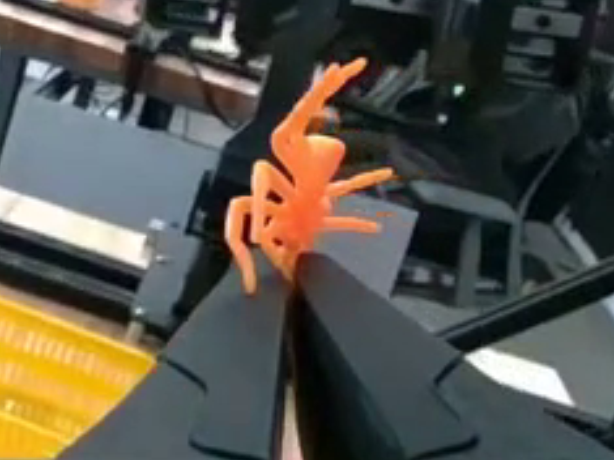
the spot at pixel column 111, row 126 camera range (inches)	63.5
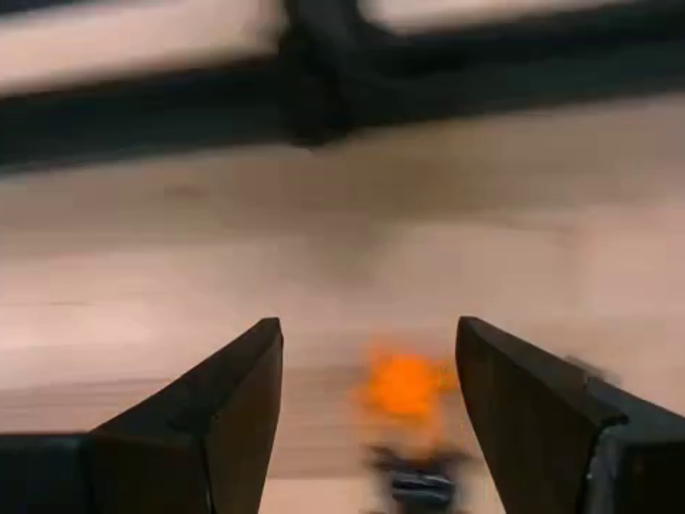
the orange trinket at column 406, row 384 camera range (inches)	4.8
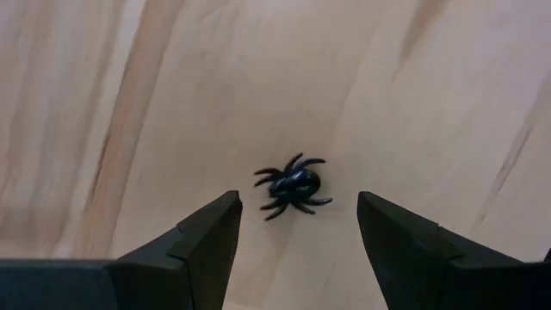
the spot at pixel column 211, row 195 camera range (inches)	4.8
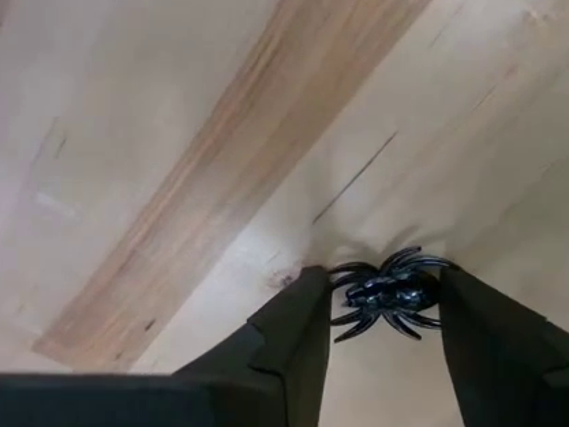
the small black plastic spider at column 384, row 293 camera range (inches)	4.0
